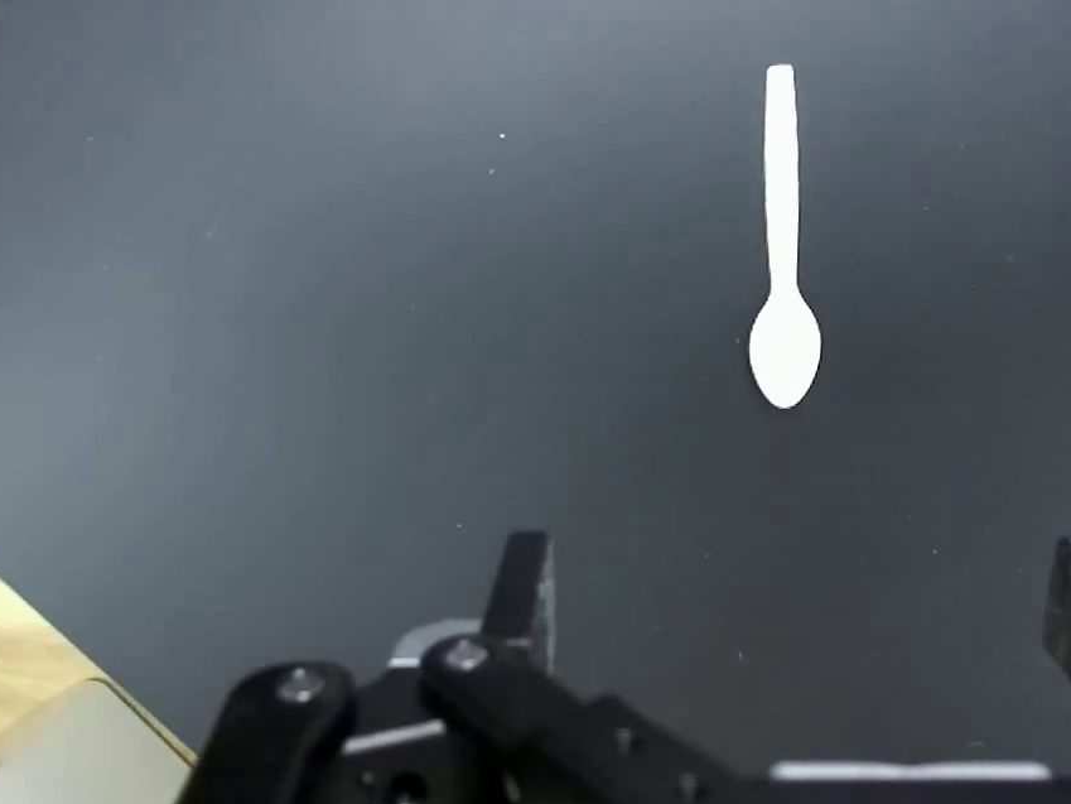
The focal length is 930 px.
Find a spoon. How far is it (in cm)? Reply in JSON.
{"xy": [787, 326], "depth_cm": 42.1}
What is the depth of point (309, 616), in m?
0.49
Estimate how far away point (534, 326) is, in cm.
42.5
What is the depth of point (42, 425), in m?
0.45
